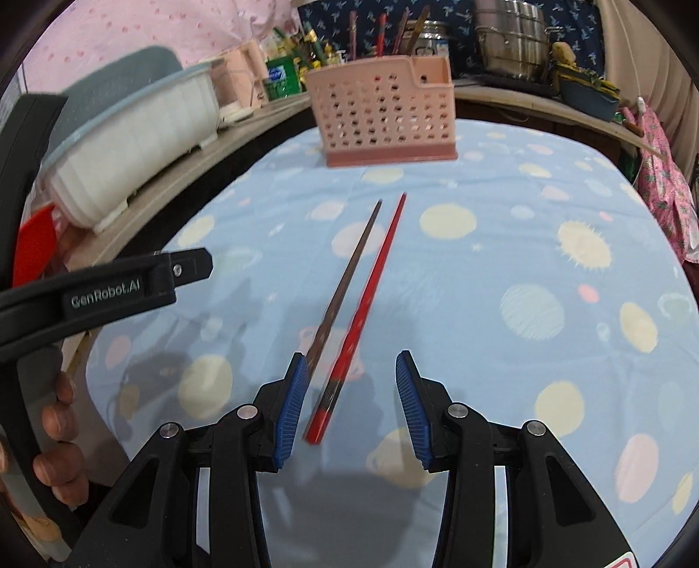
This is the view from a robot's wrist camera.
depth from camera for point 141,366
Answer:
18.9 cm.
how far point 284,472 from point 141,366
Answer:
17.4 cm.
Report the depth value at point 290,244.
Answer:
25.0 cm.
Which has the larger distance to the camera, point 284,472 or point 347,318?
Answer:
Point 347,318.
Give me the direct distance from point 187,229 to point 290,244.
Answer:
20.6 cm.
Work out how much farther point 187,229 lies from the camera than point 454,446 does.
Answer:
27.0 cm.
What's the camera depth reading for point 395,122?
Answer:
28.5 cm.
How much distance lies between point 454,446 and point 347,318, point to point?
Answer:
12.3 cm.
